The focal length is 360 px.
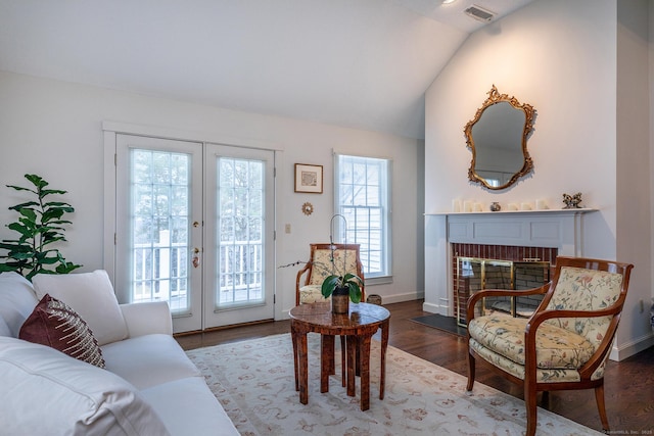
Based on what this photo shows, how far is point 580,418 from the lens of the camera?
2.18 m

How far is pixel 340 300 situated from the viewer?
2.50 meters

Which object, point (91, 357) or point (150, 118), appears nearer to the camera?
point (91, 357)

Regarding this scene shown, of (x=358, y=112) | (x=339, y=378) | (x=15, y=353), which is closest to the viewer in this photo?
(x=15, y=353)

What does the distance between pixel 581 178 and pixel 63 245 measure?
15.9ft

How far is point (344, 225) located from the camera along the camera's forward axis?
16.4 ft

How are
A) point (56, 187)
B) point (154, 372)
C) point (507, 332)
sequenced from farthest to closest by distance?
1. point (56, 187)
2. point (507, 332)
3. point (154, 372)

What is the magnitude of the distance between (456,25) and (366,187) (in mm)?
2258

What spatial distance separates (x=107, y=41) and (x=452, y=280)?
442cm

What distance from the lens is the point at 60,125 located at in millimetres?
3389

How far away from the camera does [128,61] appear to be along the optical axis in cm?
343

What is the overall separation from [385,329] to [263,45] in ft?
9.77

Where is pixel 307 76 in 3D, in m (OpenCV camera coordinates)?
(-0.23, -1.63, 4.16)

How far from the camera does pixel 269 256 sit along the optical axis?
14.5 ft

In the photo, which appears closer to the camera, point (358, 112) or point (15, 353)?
point (15, 353)

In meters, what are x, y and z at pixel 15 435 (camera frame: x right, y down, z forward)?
(-0.58, 0.40, 0.67)

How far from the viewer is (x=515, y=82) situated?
389 cm

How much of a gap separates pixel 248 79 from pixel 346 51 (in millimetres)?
1123

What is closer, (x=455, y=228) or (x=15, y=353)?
(x=15, y=353)

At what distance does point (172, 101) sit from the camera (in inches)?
153

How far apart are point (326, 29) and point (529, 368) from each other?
3433mm

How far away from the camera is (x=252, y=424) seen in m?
2.12

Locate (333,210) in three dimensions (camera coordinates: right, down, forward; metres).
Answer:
(0.09, -0.10, 4.91)
